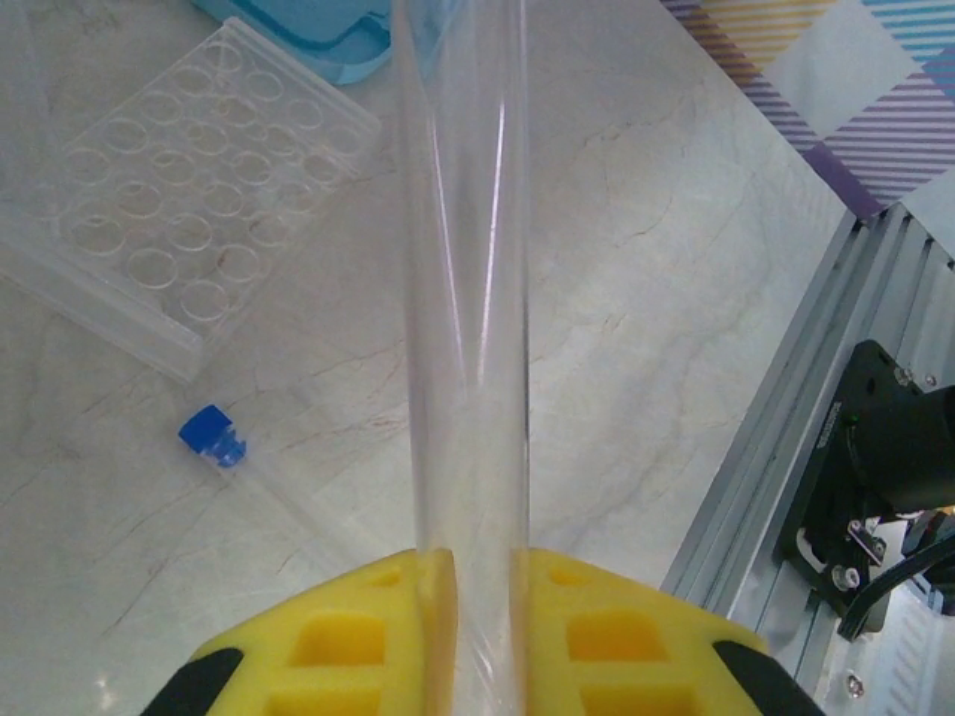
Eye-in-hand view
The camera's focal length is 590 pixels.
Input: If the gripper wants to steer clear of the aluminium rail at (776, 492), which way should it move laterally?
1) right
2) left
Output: 2) left
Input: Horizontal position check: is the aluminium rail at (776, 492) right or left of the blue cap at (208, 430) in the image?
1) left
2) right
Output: 2) right
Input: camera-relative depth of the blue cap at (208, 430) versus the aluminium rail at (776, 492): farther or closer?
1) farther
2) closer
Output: 2) closer
